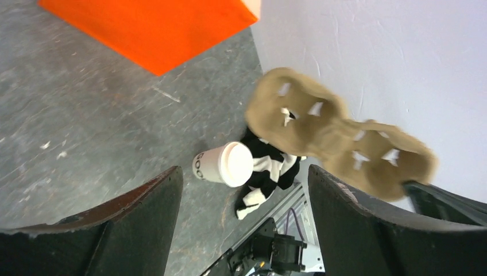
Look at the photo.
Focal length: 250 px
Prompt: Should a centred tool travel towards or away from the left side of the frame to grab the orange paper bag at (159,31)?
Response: Towards

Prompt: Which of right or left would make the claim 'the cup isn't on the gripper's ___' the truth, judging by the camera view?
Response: Right

